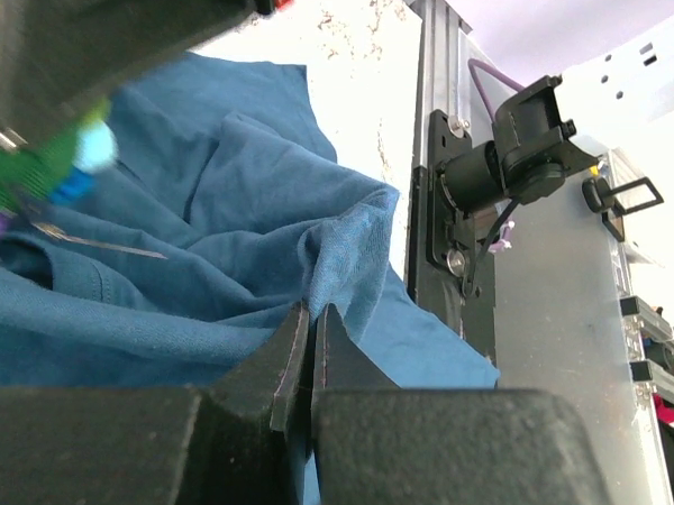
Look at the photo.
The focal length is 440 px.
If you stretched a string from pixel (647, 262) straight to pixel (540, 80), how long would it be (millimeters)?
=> about 851 millimeters
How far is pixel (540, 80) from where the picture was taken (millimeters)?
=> about 366 millimeters
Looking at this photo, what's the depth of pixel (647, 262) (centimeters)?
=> about 100.1 centimeters
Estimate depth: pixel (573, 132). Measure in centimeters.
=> about 34.2 centimeters
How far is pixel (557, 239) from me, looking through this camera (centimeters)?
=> about 64.4 centimeters
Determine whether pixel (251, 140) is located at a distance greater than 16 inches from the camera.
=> no
